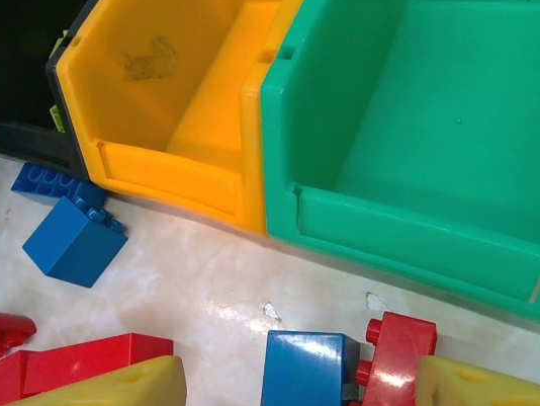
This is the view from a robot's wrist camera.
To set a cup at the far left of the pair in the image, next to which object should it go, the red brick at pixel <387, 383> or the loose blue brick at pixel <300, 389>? The loose blue brick
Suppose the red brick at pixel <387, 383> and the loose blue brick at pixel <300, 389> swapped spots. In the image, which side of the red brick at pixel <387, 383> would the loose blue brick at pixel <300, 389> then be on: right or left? Right
